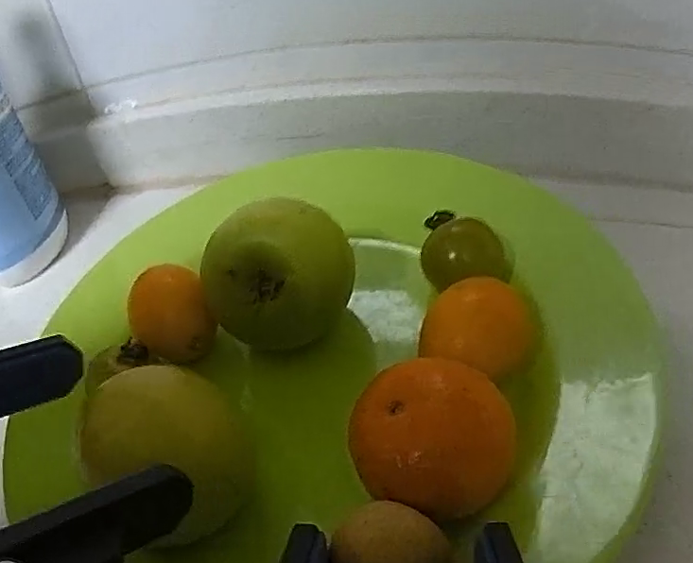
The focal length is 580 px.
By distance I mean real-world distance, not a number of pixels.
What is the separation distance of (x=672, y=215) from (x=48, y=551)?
0.837 feet

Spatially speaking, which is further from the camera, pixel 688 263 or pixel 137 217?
pixel 137 217

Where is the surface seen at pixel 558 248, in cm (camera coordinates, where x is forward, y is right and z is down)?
(19.6, 7.4, -1.3)

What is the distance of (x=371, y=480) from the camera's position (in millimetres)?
134

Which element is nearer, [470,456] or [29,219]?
[470,456]

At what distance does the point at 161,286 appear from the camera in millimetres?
195

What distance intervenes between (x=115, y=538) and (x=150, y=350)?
0.095 m

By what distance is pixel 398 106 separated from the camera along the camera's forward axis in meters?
0.255

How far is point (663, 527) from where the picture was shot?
5.33 inches

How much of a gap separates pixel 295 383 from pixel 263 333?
0.071 ft

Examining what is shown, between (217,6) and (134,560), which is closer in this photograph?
(134,560)

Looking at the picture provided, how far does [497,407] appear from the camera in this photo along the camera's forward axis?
13.3 centimetres

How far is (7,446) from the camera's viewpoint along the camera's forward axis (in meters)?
0.175

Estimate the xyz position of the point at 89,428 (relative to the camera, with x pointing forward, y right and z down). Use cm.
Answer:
(13.7, -6.7, 3.5)

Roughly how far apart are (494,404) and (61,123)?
0.298 metres

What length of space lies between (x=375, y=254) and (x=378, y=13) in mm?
109

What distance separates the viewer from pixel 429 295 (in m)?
0.208

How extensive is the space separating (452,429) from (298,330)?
0.227ft

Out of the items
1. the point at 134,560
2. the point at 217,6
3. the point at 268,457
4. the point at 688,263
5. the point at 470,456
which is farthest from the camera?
the point at 217,6

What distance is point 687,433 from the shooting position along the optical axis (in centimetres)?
15.5

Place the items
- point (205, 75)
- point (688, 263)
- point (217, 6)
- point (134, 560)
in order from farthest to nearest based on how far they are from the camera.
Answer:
point (205, 75) > point (217, 6) > point (688, 263) > point (134, 560)

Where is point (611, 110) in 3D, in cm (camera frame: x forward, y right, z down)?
(22.7, 11.1, -7.8)

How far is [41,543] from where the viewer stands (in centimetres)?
9.0
